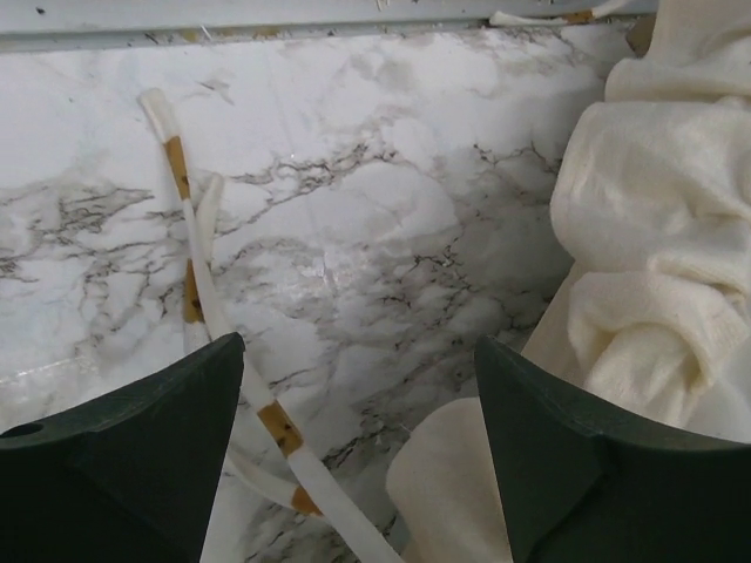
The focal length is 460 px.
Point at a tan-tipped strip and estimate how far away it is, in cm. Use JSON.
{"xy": [272, 415], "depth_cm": 23.8}
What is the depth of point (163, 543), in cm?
9.3
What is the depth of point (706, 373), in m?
0.160
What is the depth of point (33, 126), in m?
0.204
